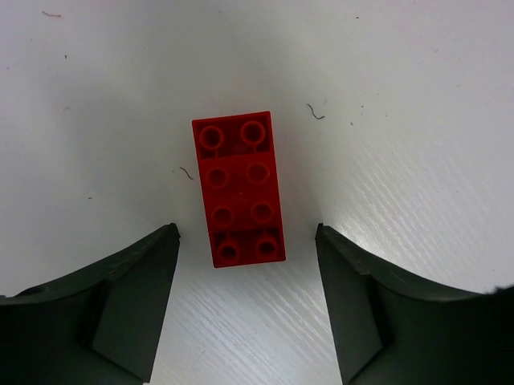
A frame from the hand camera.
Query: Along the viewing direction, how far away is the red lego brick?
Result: 131 mm.
